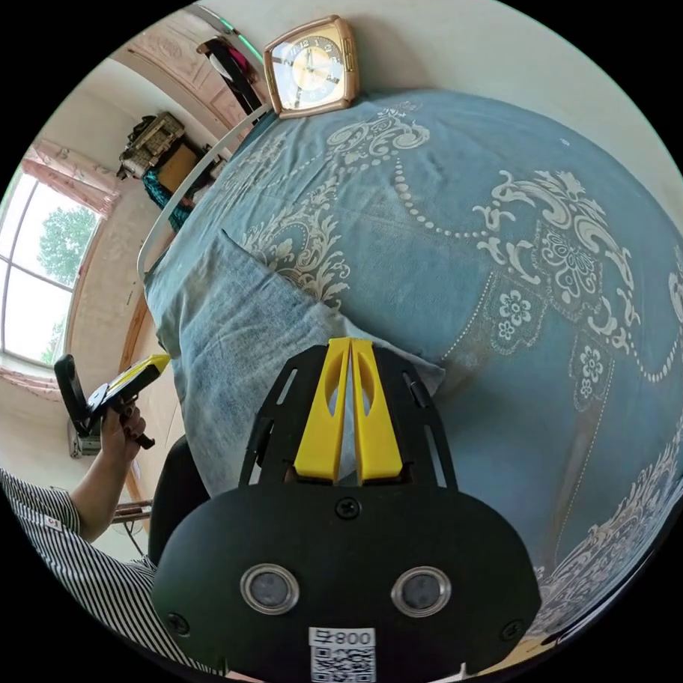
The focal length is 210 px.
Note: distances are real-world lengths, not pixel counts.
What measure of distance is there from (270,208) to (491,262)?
1.495 feet

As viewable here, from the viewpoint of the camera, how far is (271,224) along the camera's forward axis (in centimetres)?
39.7

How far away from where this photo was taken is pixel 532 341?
18.0cm

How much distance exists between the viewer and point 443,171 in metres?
0.265

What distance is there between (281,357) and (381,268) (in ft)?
0.595

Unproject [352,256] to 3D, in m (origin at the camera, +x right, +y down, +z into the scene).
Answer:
(0.015, -0.126, 0.299)

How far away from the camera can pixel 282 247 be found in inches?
14.33

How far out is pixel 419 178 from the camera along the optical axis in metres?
0.281

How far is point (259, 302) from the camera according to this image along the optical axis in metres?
0.297

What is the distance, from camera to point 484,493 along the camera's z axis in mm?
158

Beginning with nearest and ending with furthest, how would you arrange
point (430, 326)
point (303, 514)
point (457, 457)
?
1. point (303, 514)
2. point (457, 457)
3. point (430, 326)

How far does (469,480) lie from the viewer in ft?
0.564

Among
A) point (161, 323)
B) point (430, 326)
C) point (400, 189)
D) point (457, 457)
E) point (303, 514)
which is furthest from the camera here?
point (161, 323)

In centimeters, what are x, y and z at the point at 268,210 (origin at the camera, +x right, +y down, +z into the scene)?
(-17.0, -30.0, 41.7)

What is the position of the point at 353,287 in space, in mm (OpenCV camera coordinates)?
(17, -76, 287)

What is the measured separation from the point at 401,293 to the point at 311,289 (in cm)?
13.7

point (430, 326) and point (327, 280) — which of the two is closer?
point (430, 326)

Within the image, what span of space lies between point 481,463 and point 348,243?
1.126ft

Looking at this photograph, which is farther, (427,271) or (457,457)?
(427,271)

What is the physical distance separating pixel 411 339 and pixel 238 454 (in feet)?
0.998

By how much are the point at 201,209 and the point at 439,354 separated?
0.936m

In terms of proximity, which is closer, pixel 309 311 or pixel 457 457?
pixel 457 457

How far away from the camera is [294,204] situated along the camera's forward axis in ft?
1.261
